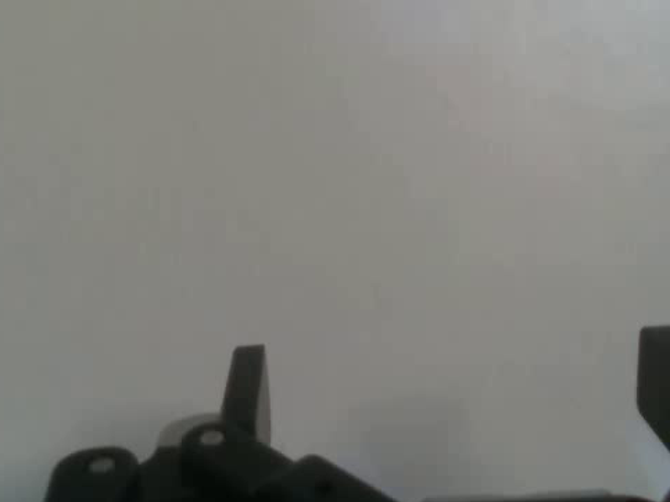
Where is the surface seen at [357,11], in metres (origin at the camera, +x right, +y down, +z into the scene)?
(0.008, -0.085, 0.296)

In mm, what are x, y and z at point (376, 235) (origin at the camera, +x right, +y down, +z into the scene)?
(15, -6, 299)

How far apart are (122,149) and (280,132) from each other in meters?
0.056

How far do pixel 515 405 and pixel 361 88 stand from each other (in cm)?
12.5

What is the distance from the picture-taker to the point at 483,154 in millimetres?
301

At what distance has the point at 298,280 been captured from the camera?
0.298 meters

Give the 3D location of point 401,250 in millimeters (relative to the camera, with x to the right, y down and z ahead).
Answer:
(24, 0, 300)

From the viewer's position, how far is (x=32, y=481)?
0.293m

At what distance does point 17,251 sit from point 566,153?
19.7 cm

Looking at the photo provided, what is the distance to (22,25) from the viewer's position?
0.288 metres

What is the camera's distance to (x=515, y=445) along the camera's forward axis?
30.5cm

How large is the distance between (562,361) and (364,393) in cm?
7.1

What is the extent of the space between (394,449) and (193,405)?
0.073 metres

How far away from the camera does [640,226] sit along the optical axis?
306mm

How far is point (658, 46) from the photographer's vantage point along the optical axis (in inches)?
11.99

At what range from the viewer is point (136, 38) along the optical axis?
29.1 cm

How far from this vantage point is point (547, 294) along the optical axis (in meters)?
0.304

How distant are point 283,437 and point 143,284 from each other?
73 mm
